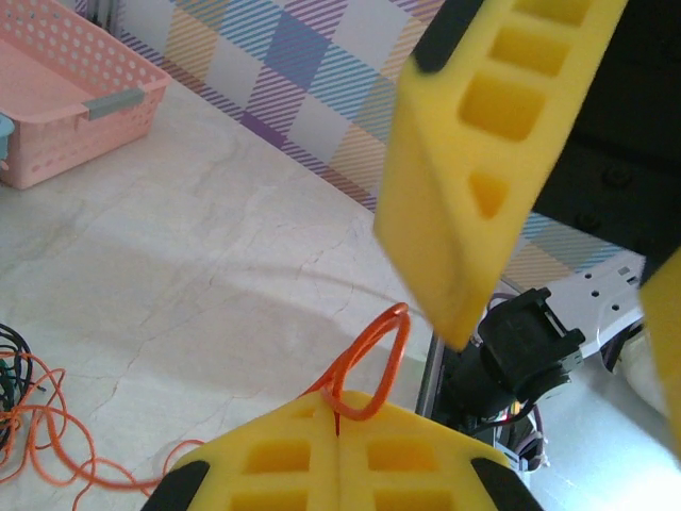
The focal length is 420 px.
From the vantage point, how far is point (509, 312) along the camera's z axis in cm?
38.8

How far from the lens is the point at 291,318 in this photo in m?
0.432

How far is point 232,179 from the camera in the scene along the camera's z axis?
0.552m

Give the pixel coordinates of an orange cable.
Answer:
[375, 345]

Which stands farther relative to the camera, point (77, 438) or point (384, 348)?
point (384, 348)

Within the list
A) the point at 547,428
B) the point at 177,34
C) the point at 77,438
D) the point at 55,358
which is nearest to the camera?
the point at 77,438

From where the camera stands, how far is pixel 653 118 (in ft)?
0.307

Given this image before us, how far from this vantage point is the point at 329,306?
1.544 feet

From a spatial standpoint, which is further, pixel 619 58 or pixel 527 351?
pixel 527 351

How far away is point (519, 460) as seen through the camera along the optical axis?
443mm

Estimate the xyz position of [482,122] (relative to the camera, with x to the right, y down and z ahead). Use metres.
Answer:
(0.022, -0.020, 0.061)

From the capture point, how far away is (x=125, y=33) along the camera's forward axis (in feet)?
2.416

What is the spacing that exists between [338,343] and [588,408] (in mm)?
385

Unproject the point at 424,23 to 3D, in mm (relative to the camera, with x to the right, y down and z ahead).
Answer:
(125, -326, 580)

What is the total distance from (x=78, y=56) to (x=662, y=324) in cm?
62.8

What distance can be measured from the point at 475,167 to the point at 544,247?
70.6cm

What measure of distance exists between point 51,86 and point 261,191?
279mm

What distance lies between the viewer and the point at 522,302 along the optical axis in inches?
15.15
